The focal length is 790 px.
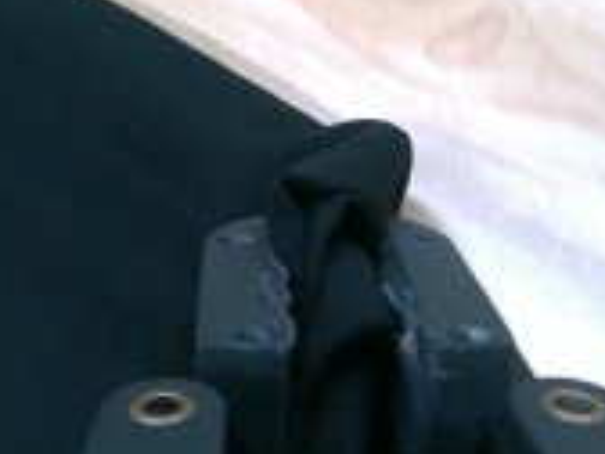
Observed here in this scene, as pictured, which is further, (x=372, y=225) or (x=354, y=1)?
(x=354, y=1)

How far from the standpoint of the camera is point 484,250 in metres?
0.12

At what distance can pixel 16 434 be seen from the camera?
114 mm

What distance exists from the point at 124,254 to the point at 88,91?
4.5 cm

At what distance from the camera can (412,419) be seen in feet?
0.27

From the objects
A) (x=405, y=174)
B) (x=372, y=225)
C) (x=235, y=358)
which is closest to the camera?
(x=235, y=358)

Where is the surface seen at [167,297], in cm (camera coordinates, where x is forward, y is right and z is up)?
(12.2, -2.1, -1.1)

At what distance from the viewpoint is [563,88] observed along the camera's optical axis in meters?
0.13

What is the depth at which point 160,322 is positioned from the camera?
4.70 inches

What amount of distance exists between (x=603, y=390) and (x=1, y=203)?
0.393 feet

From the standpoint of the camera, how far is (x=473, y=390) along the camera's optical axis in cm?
7.7

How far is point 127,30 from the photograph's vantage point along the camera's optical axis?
166mm

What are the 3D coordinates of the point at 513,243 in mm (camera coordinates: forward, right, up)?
(123, 32, -3)

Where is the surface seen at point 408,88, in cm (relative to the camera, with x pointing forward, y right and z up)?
(14.4, 1.9, 2.5)

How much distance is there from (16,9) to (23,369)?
93 millimetres

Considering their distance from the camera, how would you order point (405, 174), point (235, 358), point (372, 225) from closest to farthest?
point (235, 358), point (372, 225), point (405, 174)

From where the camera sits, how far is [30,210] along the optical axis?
0.15 meters

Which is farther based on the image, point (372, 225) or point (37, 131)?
point (37, 131)

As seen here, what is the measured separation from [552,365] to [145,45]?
0.335 ft

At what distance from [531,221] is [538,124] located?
18 mm

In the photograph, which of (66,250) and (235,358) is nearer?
(235,358)

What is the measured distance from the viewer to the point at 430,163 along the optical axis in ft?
0.44

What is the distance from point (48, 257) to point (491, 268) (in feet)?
0.25
